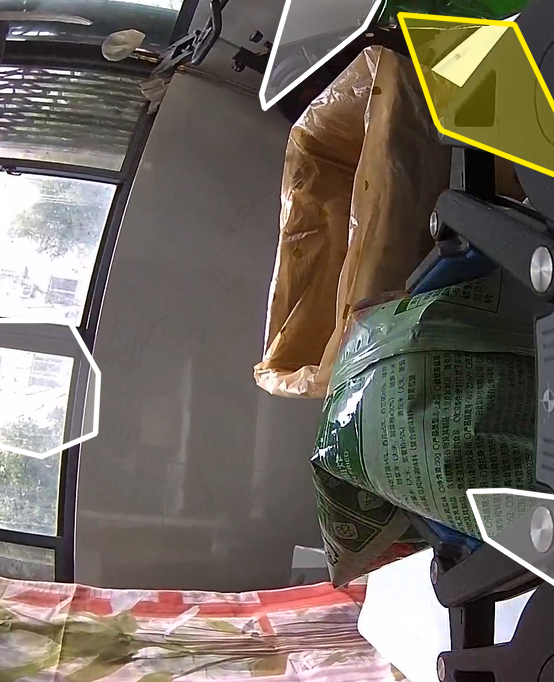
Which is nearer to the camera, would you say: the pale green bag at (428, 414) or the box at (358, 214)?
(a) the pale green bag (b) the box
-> (a) the pale green bag
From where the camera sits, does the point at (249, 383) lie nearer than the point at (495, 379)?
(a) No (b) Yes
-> (a) No
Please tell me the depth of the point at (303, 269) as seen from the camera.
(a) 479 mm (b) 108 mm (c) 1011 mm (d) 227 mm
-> (a) 479 mm
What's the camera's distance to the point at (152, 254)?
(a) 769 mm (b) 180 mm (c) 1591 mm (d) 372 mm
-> (c) 1591 mm
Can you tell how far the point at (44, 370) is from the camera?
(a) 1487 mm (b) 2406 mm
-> (a) 1487 mm
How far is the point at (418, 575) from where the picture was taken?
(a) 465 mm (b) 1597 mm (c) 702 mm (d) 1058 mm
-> (a) 465 mm
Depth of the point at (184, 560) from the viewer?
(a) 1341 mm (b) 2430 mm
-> (a) 1341 mm
